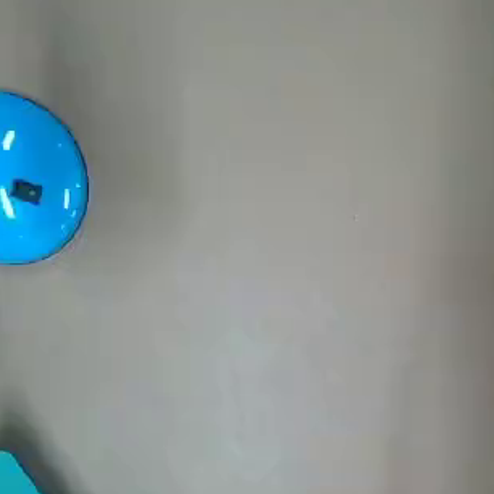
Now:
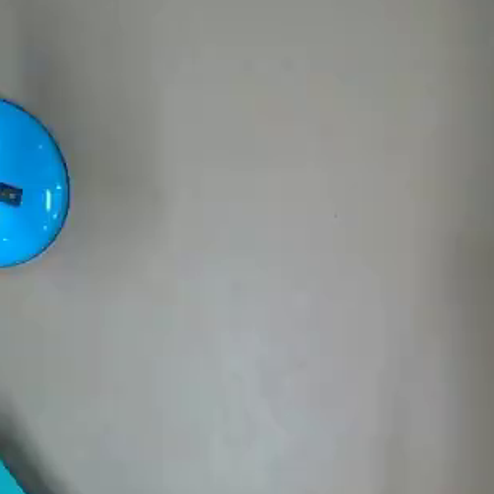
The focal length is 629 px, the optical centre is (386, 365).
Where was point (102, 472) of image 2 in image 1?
[115, 469]
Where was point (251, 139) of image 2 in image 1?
[269, 140]
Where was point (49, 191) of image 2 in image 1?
[68, 189]
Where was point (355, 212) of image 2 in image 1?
[372, 214]
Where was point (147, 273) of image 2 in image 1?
[164, 272]
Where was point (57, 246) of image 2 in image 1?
[74, 243]
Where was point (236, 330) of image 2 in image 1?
[251, 329]
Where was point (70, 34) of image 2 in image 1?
[91, 33]
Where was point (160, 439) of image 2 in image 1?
[174, 438]
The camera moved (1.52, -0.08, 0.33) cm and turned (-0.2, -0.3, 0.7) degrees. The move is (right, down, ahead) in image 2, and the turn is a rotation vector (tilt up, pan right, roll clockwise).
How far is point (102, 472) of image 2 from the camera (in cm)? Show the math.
In image 1: (115, 469)
Lens distortion: small
With the camera's turn undone = (115, 469) rotated by (0.2, 0.3, -0.7) degrees = (120, 470)
Shift in x = 120 − 102 = 18 px
Pixels from centre = 120 − 386 = -266 px
Depth = (focal length × move right − pixels from centre × move ahead) / shift = (629 × 1.52 − (-266) × 0.33) / 18 = (956.08 − (-87.78)) / 18 = 1043.86 / 18 = 58.0 cm
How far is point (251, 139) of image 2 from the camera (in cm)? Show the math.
In image 1: (269, 140)
Lens distortion: small
With the camera's turn undone = (269, 140) rotated by (0.2, 0.3, -0.7) degrees = (270, 139)
Shift in x = 270 − 251 = 19 px
Pixels from centre = 270 − 386 = -116 px
Depth = (focal length × move right − pixels from centre × move ahead) / shift = (629 × 1.52 − (-116) × 0.33) / 19 = (956.08 − (-38.28)) / 19 = 994.36 / 19 = 52.3 cm
